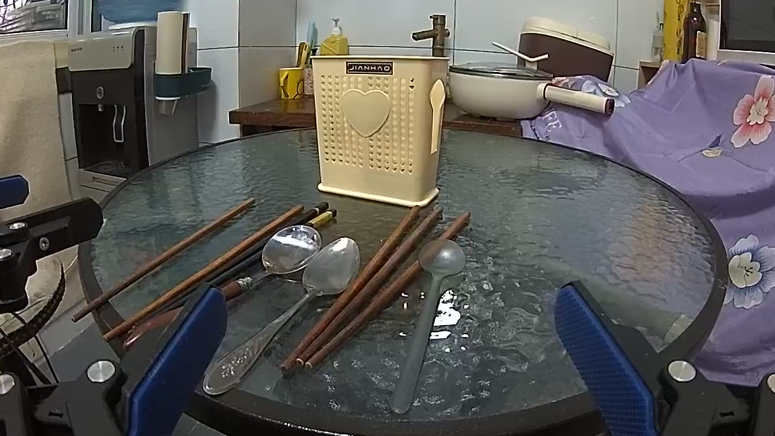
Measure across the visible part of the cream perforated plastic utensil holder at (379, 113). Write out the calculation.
Real size ≈ 15.6 cm
Edge pixels: (380, 56), (380, 201)
Size in the image = 201 − 56 = 145 px
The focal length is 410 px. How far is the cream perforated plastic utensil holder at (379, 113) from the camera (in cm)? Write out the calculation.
Depth = focal length × real size / size in the image = 410 × 15.6 / 145 = 44.1 cm
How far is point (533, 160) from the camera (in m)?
0.649
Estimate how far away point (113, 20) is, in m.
0.942
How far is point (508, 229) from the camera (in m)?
0.380
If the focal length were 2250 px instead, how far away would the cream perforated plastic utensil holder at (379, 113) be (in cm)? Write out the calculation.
Depth = focal length × real size / size in the image = 2250 × 15.6 / 145 = 242.1 cm
